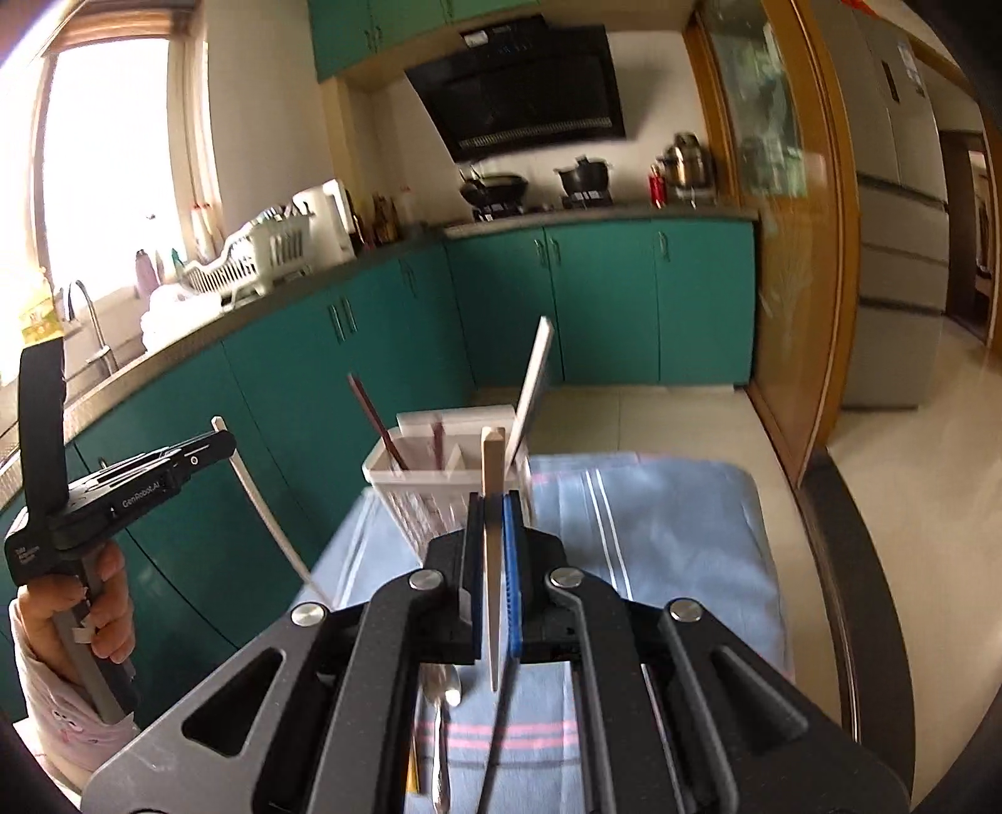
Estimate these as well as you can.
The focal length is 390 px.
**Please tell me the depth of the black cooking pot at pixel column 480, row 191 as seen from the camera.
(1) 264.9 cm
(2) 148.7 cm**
2

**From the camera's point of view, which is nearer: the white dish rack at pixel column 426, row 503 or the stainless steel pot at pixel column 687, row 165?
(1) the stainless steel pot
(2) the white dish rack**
2

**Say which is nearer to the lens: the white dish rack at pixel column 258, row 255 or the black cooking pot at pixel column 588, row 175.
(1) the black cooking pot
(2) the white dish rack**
2

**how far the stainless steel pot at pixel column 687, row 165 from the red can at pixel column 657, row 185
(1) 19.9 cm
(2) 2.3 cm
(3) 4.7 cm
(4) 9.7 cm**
1

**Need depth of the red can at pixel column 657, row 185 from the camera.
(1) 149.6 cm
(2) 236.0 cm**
1

